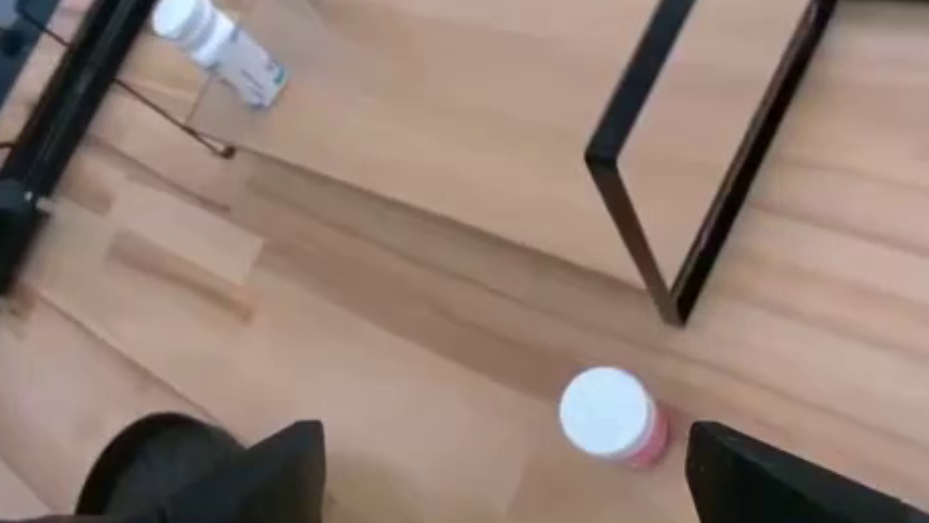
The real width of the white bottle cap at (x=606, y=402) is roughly 40 mm.
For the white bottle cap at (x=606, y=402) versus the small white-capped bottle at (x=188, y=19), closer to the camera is the white bottle cap.
